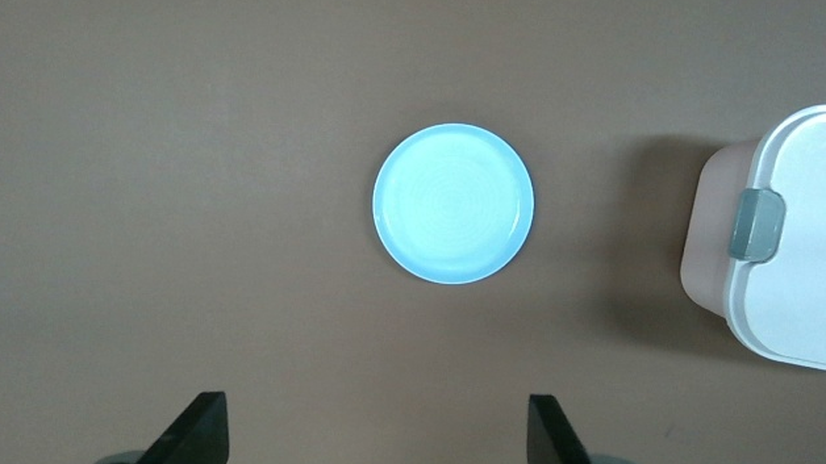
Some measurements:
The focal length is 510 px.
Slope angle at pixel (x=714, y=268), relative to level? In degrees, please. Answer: 76°
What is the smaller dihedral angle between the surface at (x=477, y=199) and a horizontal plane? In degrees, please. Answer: 2°
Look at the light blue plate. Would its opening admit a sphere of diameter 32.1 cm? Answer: nope
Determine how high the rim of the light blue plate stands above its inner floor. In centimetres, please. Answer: 1.2 cm
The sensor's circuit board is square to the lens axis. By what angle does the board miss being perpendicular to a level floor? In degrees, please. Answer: 85°
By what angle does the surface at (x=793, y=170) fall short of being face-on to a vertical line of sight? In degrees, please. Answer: 2°
